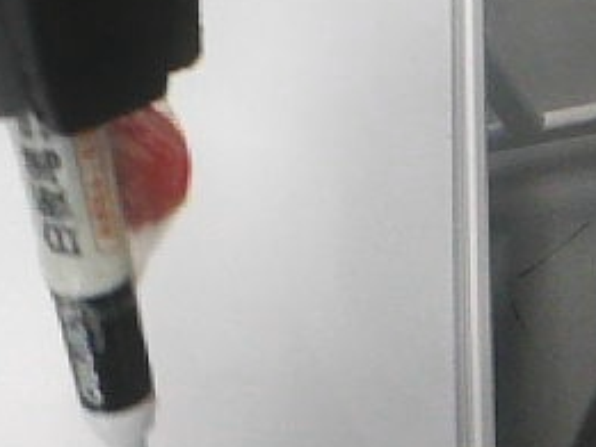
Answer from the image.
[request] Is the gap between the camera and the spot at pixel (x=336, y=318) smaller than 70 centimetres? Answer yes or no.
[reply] Yes
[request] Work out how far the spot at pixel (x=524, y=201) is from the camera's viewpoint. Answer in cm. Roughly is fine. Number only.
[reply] 131
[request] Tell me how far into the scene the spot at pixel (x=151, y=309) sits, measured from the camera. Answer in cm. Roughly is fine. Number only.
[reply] 39
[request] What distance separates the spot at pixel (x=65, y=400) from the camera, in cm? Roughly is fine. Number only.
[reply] 37
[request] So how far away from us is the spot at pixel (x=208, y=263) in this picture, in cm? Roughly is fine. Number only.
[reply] 41
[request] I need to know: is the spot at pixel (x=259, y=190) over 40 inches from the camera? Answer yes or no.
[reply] No
